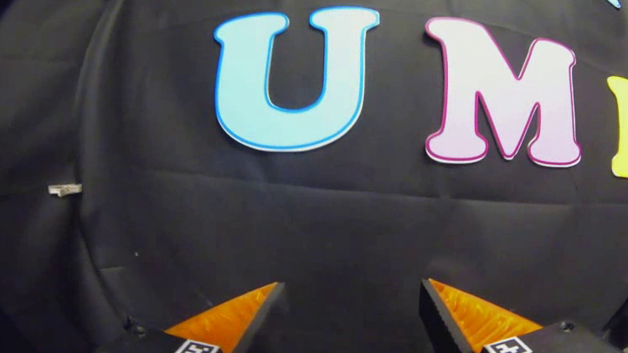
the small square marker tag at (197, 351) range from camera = 67 millimetres
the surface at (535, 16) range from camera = 333 millimetres
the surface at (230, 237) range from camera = 500 millimetres
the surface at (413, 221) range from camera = 434 millimetres
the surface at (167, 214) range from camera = 529 millimetres
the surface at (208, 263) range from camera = 519 millimetres
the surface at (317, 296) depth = 480 millimetres
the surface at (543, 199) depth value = 379 millimetres
